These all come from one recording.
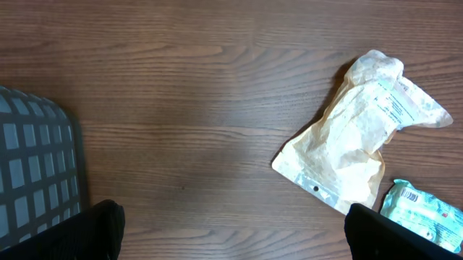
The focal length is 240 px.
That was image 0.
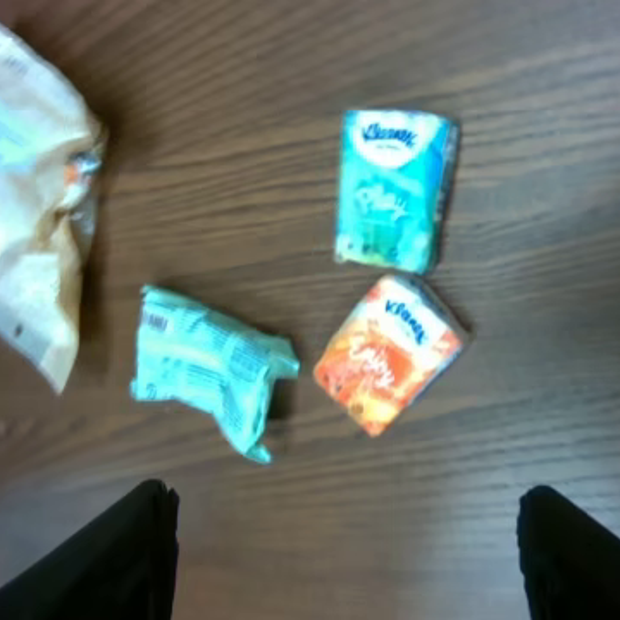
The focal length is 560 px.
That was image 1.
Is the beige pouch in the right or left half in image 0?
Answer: Right
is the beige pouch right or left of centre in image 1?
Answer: Left
